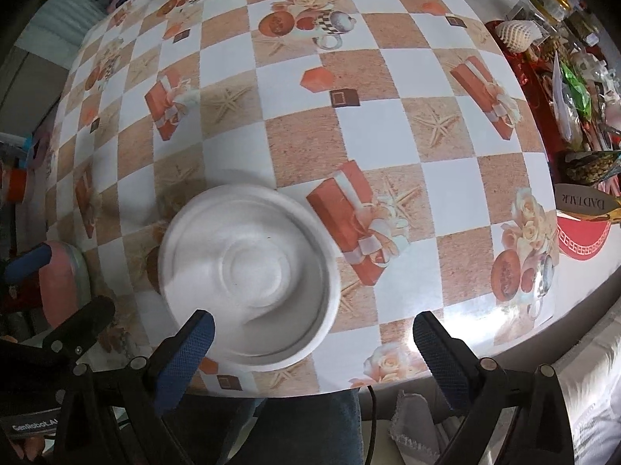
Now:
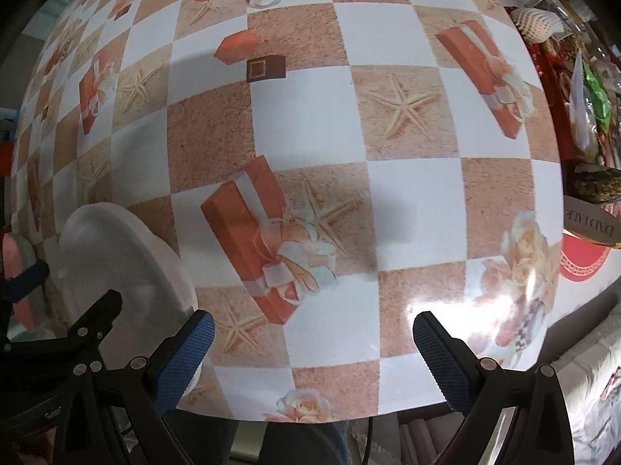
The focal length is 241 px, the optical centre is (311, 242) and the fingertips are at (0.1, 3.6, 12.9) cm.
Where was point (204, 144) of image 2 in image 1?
[305, 151]
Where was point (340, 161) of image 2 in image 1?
[404, 163]
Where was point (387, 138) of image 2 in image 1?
[430, 147]
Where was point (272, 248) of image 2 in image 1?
[365, 225]
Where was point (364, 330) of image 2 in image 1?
[431, 284]
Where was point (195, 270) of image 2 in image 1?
[301, 248]
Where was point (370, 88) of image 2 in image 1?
[416, 114]
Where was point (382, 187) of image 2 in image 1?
[431, 179]
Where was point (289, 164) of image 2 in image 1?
[372, 165]
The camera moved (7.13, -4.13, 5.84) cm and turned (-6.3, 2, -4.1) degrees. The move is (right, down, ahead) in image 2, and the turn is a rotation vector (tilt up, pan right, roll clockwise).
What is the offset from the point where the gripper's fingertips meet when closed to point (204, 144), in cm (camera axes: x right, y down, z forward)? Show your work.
Match in image 1: (305, 151)
Lens distortion: too large to triangulate
Depth ≈ 15.2 cm
Right of the camera ≈ -7.8 cm
Down from the camera ≈ -7.1 cm
Offset = (right, down, depth) − fingertips = (-7.8, -7.1, 15.2) − (0.1, 3.6, 12.9) = (-7.9, -10.7, 2.3) cm
Between the fingers? no
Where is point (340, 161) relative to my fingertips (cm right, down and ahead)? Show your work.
Match in image 1: (404, 163)
Lens distortion: too large to triangulate
Depth ≈ 15.0 cm
Right of the camera ≈ 1.9 cm
Down from the camera ≈ -5.3 cm
Offset = (right, down, depth) − fingertips = (1.9, -5.3, 15.0) − (0.1, 3.6, 12.9) = (1.8, -8.9, 2.1) cm
Between the fingers? no
